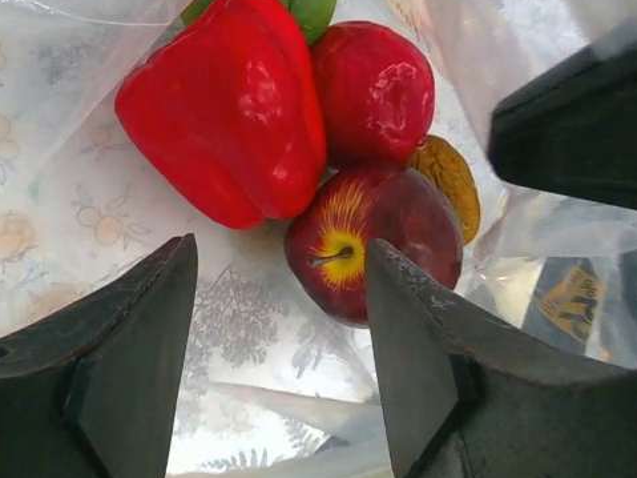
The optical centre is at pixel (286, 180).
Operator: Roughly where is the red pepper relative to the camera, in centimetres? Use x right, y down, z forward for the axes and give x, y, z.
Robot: (-2.4, -2.5, 20.6)
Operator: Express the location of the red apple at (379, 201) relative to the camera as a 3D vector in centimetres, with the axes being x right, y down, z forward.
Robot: (3.8, 0.8, 23.0)
